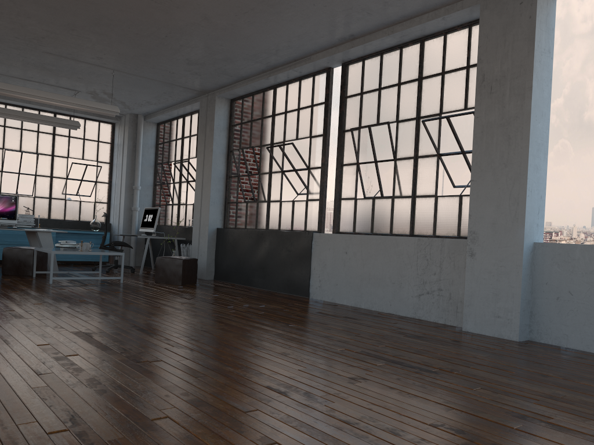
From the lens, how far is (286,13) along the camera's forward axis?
5633 mm

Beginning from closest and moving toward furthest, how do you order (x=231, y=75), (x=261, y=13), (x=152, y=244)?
(x=261, y=13) < (x=231, y=75) < (x=152, y=244)

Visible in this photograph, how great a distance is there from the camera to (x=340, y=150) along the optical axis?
680cm

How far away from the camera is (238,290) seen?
24.5 ft

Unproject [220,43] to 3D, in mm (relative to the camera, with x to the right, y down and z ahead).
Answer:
(-991, -2500, 6631)

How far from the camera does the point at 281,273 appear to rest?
294 inches

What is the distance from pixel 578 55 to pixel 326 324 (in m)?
32.6

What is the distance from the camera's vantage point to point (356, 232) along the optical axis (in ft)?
21.5

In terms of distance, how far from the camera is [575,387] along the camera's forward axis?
10.1 feet

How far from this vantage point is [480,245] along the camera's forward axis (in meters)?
4.85

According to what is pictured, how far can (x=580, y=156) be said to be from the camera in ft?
99.0

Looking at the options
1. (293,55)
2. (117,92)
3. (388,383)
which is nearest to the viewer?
(388,383)

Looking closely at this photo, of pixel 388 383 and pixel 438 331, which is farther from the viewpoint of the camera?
pixel 438 331

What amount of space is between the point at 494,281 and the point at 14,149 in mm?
9657

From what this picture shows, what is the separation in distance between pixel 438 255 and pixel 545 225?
97.1ft

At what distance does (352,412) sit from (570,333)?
2.85m

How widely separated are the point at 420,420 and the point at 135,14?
548 centimetres

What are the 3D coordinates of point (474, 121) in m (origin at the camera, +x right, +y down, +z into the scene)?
(1.71, -1.11, 4.96)

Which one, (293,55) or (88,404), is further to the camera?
(293,55)

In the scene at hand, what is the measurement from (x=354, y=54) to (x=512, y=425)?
5228 millimetres

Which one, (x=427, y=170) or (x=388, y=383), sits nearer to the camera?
(x=388, y=383)

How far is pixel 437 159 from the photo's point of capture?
564cm

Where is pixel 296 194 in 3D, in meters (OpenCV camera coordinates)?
(-0.07, -3.37, 41.42)
